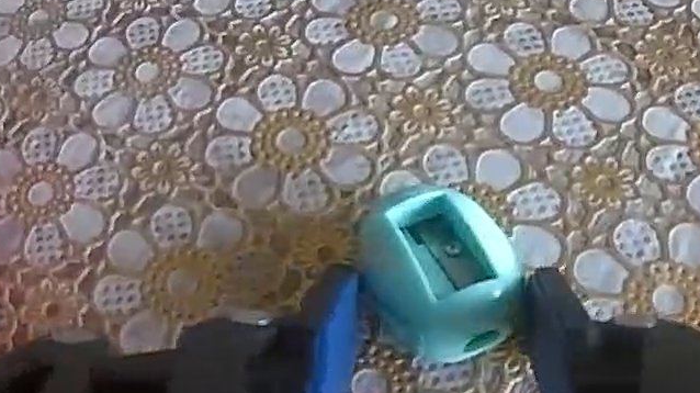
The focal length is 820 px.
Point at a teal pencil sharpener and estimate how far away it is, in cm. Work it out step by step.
Pixel: (442, 273)
Opposite edges: (407, 191), (476, 355)
Size in pixels = √((476 − 407)² + (355 − 191)²) = 178 px
Physical size ≈ 3.4 cm
Distance from the camera = focal length × physical size / size in pixels = 820 × 3.4 / 178 = 15.7 cm
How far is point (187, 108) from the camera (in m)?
0.207
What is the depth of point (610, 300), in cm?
17.3
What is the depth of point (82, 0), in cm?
23.3
